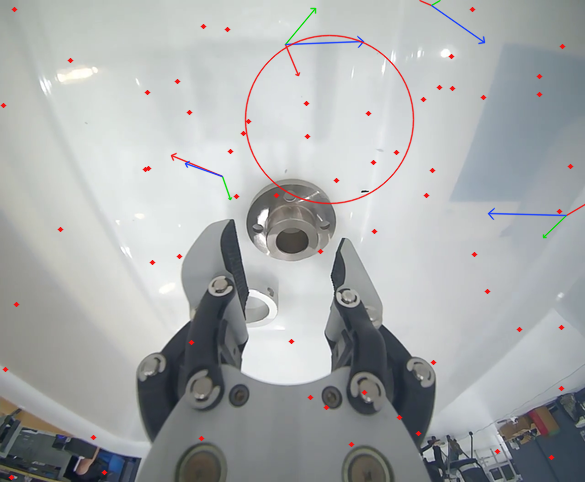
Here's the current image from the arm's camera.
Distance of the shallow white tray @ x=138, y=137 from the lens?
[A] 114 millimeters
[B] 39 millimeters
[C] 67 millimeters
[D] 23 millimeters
[A] 114 millimeters
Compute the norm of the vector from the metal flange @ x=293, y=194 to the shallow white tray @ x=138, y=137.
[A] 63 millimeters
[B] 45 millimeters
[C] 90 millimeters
[C] 90 millimeters
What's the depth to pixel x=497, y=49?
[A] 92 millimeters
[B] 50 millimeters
[A] 92 millimeters
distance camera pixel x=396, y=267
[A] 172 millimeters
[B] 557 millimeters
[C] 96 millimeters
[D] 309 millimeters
[A] 172 millimeters
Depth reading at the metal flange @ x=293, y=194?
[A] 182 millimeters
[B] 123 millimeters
[B] 123 millimeters
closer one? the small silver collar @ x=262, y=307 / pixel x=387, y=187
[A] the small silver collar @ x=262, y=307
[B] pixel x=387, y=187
[B] pixel x=387, y=187
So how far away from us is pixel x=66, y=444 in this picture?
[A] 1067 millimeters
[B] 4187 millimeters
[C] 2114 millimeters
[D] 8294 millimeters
[C] 2114 millimeters
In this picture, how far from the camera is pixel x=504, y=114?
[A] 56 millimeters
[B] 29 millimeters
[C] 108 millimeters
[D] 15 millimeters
[C] 108 millimeters
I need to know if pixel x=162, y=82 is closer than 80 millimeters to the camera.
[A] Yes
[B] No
[B] No
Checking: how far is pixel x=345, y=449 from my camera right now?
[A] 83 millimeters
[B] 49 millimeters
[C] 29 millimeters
[B] 49 millimeters
